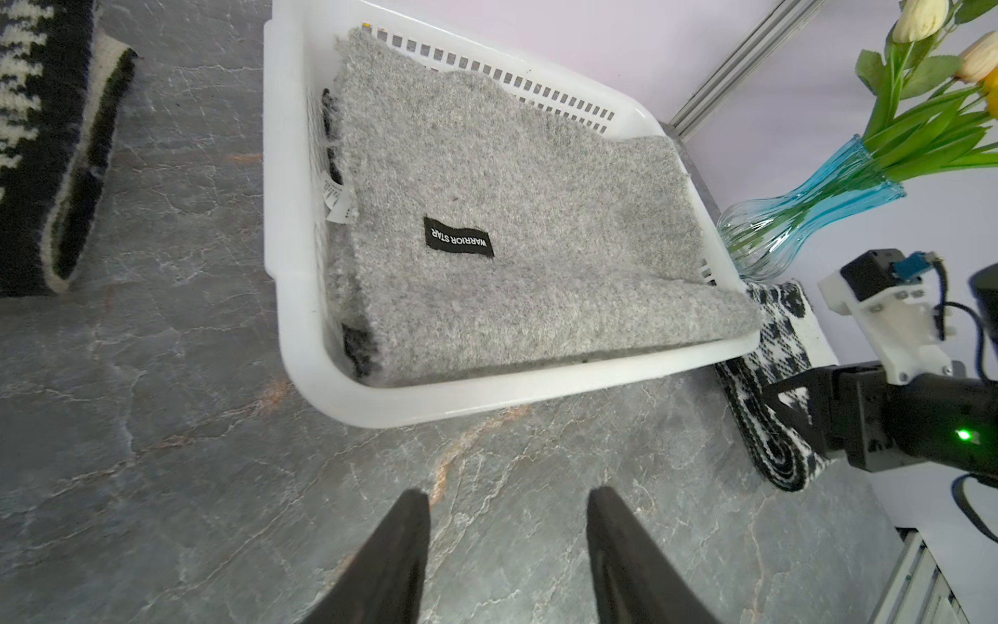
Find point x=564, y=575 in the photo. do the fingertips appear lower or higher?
higher
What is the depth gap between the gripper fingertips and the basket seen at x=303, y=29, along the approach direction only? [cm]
18.1
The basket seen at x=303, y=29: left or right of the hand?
left
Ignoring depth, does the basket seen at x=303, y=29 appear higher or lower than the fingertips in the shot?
higher
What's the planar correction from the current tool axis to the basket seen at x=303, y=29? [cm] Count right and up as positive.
-11.2, 13.0
